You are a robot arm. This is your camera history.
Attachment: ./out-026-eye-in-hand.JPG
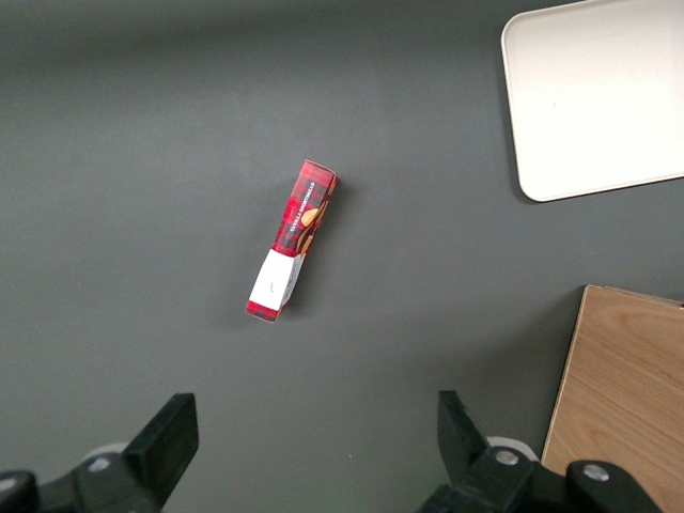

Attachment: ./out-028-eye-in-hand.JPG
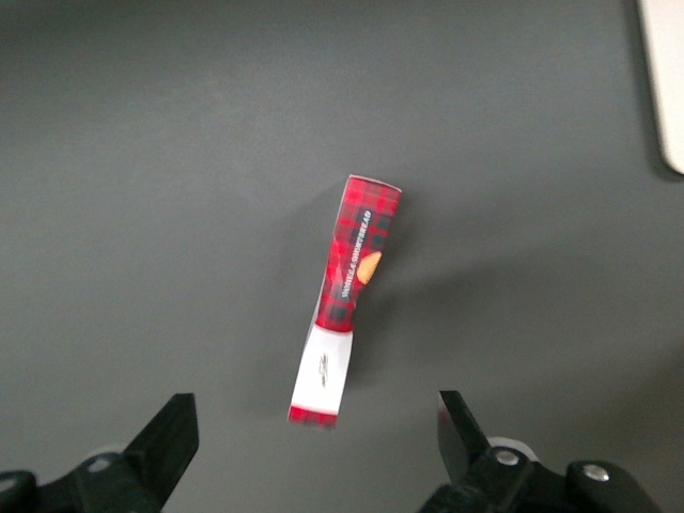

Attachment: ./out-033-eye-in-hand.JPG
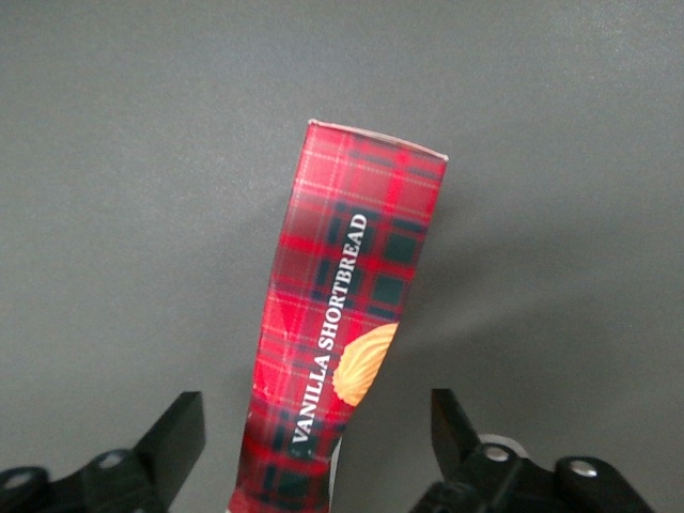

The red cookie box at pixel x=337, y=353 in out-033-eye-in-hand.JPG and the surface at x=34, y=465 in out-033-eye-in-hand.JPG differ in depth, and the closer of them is the red cookie box at pixel x=337, y=353 in out-033-eye-in-hand.JPG.
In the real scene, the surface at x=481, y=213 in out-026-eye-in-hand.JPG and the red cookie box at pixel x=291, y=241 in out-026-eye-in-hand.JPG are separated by 0.291 metres, point to point.
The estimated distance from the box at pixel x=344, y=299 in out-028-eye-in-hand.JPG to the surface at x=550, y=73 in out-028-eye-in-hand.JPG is 0.292 metres.
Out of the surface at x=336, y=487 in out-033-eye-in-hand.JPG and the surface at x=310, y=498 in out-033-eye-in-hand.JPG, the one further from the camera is the surface at x=336, y=487 in out-033-eye-in-hand.JPG.
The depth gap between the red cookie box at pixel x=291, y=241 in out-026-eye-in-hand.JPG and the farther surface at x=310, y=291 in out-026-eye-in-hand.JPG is 0.110 metres.
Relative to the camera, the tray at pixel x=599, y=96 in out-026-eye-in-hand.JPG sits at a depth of 0.597 metres.
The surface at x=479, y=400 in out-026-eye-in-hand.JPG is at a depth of 0.652 metres.
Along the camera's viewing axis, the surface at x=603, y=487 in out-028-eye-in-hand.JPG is 0.090 metres out.
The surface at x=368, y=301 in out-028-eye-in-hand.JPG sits 0.432 metres from the camera.
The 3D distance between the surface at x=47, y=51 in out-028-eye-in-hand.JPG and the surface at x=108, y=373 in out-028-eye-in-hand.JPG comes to 0.320 metres.
